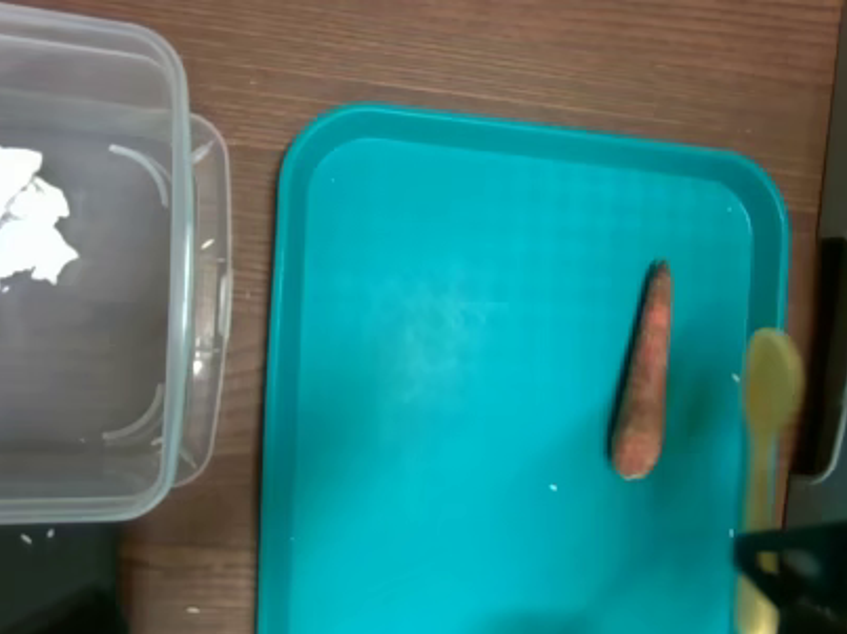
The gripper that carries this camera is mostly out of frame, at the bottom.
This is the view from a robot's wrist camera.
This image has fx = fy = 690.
Tell me which way, left or right, the TCP should go for the teal tray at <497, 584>.
right
Tell me the along-axis distance from the gripper's tips to the teal tray. I need it in inches. A rough figure will do.
9 inches
Does the yellow spoon at <772, 381> sit on the left-hand side of the gripper in this picture?
nope
